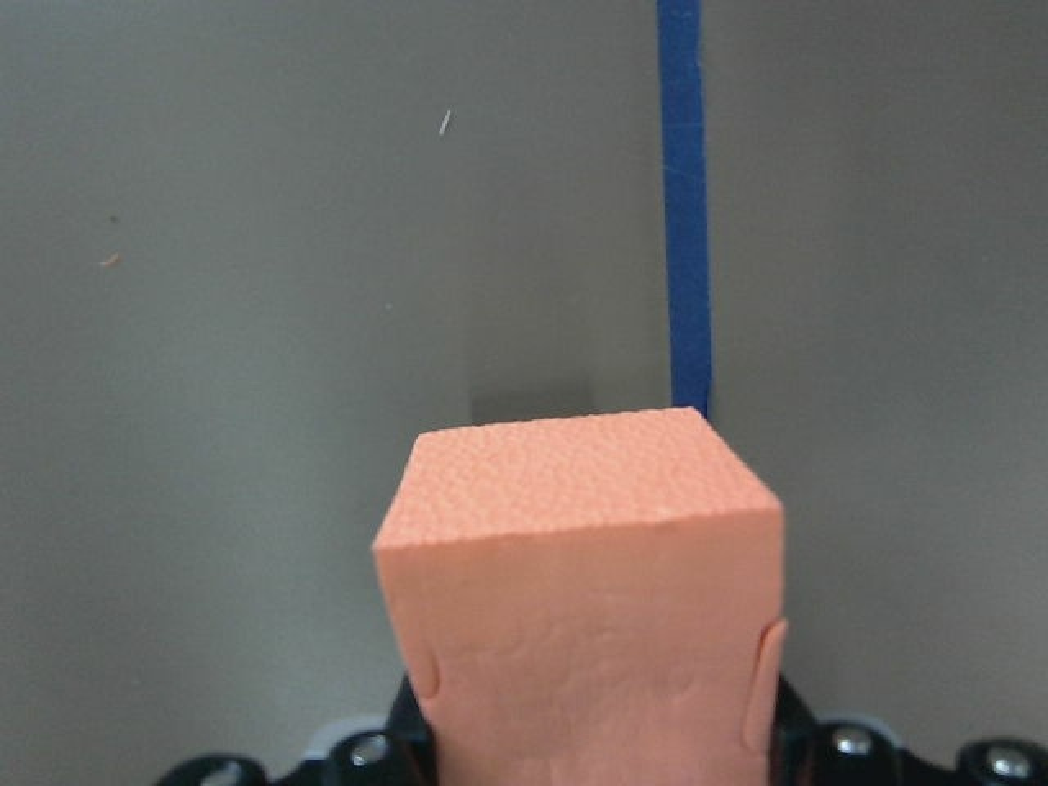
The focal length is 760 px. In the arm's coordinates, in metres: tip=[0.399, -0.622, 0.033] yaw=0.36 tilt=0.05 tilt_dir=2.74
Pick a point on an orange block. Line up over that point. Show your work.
Orange block: at (580, 569)
Where the gripper would land: (583, 669)
Offset right in the image ~ -0.001 m
Offset up in the image ~ 0.035 m
Image right, in the arm's axes = (cos(yaw), sin(yaw)) = (cos(0.36), sin(0.36)) = (0.936, 0.352)
Image up, in the arm's axes = (-sin(yaw), cos(yaw)) = (-0.352, 0.936)
Move = offset right * image right + offset up * image up = -0.001 * (0.936, 0.352) + 0.035 * (-0.352, 0.936) = (-0.013, 0.032) m
Goal = tip + move = (0.399, -0.622) + (-0.013, 0.032) = (0.386, -0.590) m
Distance to move = sqrt((-0.013)**2 + 0.032**2) = 0.035 m
Lined up before the move (within 0.02 m)? 0.035 >= 0.02, so no
